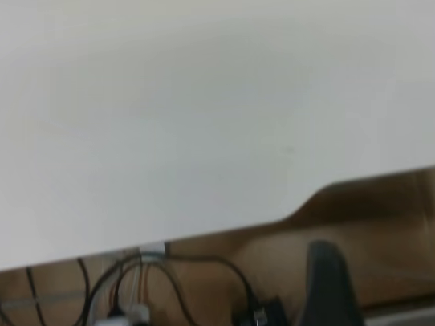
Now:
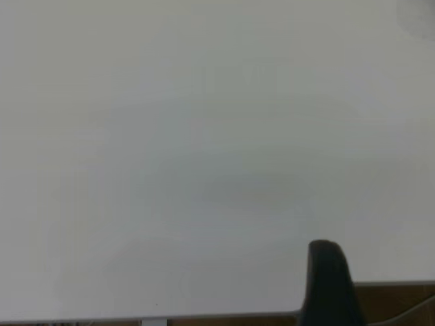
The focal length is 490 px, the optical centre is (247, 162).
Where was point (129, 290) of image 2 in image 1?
[103, 224]
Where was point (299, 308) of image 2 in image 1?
[282, 217]
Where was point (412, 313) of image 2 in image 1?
hidden
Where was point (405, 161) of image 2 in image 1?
[381, 41]
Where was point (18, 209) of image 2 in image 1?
out of view
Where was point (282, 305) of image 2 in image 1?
[264, 216]
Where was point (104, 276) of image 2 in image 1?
[73, 213]
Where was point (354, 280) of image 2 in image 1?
[335, 180]
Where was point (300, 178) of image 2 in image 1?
[267, 77]
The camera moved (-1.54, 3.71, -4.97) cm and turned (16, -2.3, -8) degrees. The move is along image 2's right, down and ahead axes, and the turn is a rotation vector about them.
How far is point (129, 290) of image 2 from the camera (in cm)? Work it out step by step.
In image 1: (103, 224)
Lens distortion: small
Corrected for the turn = (103, 224) rotated by (-16, 2.3, 8) degrees = (97, 349)
Shift in y = 349 − 290 = 59 px
Pixels from centre = 349 − 162 = 187 px
Depth = (focal length × move down − pixels from centre × move ahead) / shift = (490 × 3.71 − 187 × (-4.97)) / 59 = (1817.9 − (-929.39)) / 59 = 2747.29 / 59 = 46.6 cm
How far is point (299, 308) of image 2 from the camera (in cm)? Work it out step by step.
In image 1: (282, 217)
Lens distortion: small
Corrected for the turn = (282, 217) rotated by (-16, 2.3, 8) degrees = (287, 370)
Shift in y = 370 − 308 = 62 px
Pixels from centre = 370 − 162 = 208 px
Depth = (focal length × move down − pixels from centre × move ahead) / shift = (490 × 3.71 − 208 × (-4.97)) / 62 = (1817.9 − (-1033.76)) / 62 = 2851.66 / 62 = 46.0 cm
